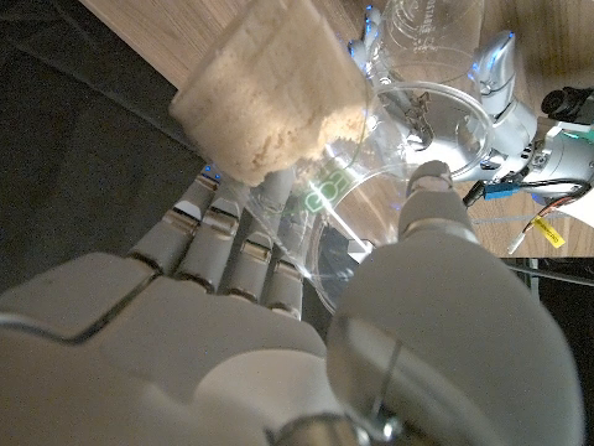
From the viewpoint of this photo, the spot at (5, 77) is 33.5 cm away.
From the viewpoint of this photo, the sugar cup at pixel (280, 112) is 9.3 cm away.
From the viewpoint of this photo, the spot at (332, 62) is 9.3 cm away.
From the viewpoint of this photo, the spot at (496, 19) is 33.4 cm away.
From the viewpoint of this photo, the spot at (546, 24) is 33.2 cm away.
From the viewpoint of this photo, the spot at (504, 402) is 4.4 cm away.
